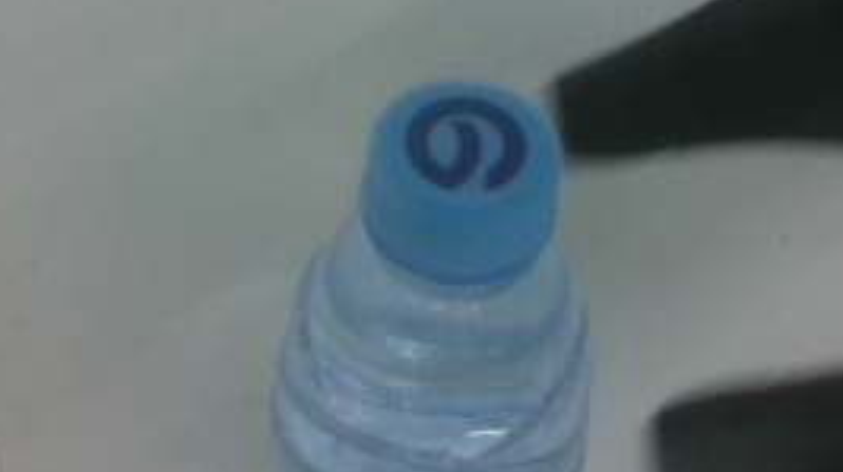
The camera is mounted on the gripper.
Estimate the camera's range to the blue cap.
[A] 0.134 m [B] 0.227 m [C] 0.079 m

B

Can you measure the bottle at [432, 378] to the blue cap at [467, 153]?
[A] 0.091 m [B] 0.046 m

B

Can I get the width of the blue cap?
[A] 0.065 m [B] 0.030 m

B

